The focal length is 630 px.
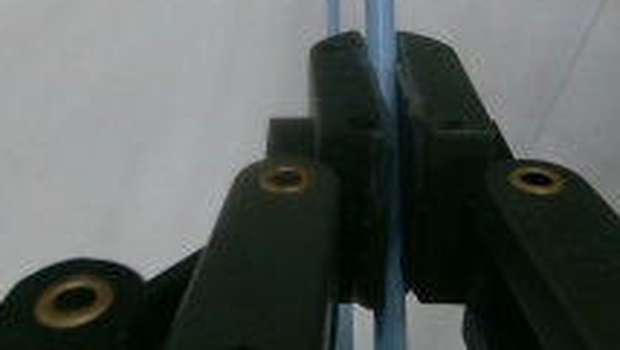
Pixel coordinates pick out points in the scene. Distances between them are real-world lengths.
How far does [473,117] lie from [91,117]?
206mm

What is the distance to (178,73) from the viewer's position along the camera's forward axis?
277 millimetres

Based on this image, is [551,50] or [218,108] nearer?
[218,108]

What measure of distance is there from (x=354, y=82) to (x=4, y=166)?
0.628 feet

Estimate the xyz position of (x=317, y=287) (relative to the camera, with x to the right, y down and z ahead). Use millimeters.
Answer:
(1, 11, 61)

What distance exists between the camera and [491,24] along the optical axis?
0.32 meters

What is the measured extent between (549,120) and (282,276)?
0.877ft

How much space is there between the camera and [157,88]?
0.27m

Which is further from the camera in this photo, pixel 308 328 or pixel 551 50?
pixel 551 50

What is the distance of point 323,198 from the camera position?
7.5 cm

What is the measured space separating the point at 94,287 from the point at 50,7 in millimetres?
253

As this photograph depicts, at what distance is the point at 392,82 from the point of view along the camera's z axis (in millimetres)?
108

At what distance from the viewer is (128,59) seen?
0.28 metres

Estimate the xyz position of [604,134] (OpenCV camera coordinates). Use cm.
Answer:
(14.3, -2.0, 30.0)

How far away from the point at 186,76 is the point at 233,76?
0.066ft

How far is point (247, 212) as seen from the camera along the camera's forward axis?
0.237 ft

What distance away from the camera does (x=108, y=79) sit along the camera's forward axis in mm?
270

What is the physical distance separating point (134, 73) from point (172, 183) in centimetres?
5.5

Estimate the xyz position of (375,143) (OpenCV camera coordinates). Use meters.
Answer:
(0.009, -0.004, 0.085)

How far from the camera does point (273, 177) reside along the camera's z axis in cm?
8.0

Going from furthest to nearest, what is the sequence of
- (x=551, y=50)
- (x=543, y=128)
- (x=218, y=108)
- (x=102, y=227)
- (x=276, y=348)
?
(x=551, y=50) → (x=543, y=128) → (x=218, y=108) → (x=102, y=227) → (x=276, y=348)

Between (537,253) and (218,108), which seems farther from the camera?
(218,108)

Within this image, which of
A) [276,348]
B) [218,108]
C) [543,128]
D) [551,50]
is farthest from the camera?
[551,50]
